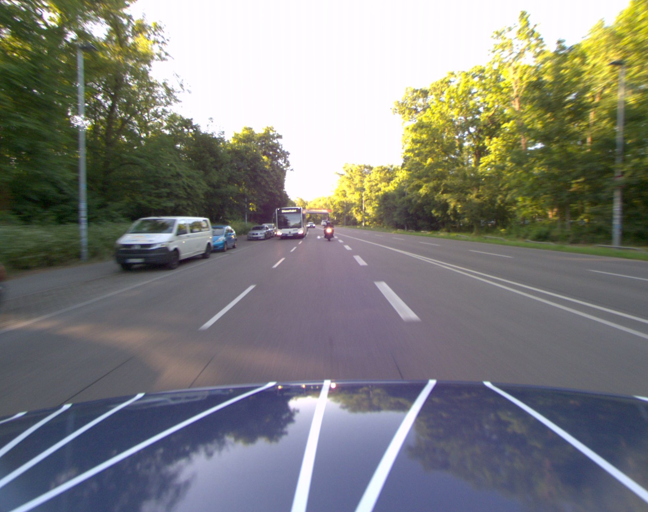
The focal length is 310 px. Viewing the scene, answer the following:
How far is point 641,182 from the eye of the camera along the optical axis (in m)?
13.1

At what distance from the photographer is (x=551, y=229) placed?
63.8 feet

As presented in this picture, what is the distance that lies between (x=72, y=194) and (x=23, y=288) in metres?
8.41

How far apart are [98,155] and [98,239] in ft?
37.8

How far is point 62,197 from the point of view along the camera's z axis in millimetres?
14511

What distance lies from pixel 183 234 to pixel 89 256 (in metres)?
4.64

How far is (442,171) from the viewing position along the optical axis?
30.9m

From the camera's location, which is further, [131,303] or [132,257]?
[132,257]

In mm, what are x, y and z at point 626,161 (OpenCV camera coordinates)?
(14812, -4664, 14631)

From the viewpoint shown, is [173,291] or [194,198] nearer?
[173,291]

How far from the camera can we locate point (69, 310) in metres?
6.71

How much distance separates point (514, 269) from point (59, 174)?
58.2ft

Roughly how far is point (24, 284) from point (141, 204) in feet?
51.7

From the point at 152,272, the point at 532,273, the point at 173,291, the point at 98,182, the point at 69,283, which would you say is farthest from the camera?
the point at 98,182

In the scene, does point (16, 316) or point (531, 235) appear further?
point (531, 235)

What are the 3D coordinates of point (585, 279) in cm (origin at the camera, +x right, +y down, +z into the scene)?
(661, 56, 788)

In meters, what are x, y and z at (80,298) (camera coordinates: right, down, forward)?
(-5.94, 0.98, 7.82)

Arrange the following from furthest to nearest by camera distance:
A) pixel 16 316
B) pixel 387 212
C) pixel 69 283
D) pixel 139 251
pixel 387 212
pixel 139 251
pixel 69 283
pixel 16 316

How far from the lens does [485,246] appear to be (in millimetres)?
17103

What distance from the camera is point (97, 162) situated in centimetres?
1959

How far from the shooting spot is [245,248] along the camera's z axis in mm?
21204

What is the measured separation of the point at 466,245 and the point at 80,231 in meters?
19.2

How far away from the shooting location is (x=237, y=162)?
102ft
